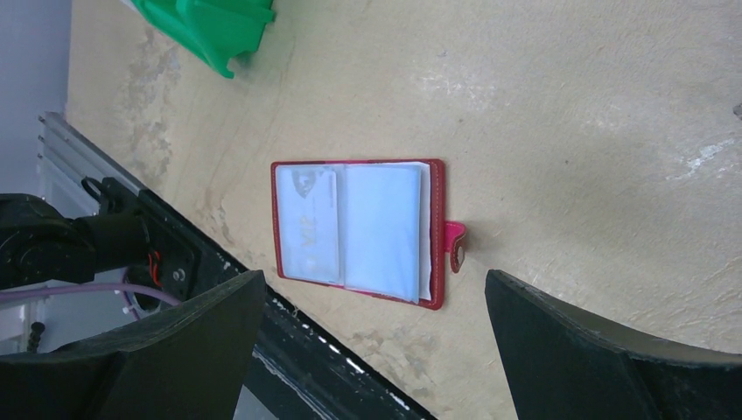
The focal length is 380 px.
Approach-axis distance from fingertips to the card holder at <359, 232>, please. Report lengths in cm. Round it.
10cm along the approach axis.
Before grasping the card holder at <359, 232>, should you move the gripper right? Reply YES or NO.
NO
